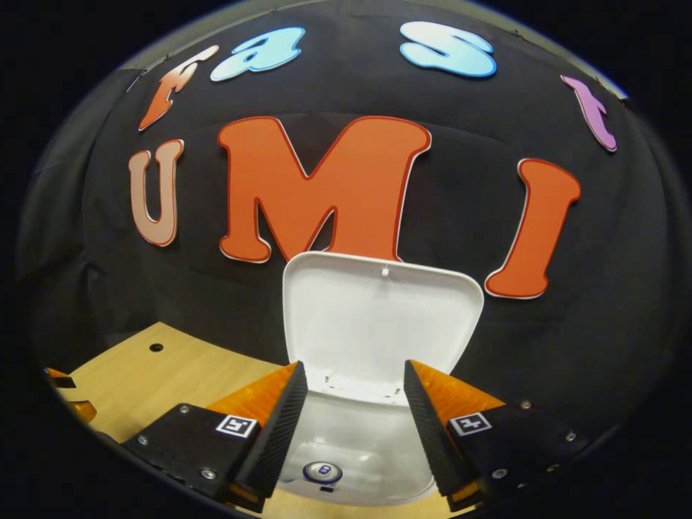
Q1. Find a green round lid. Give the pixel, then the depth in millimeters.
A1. I don't see the green round lid anywhere in the frame.

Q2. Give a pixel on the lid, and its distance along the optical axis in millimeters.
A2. (378,324), 209 mm

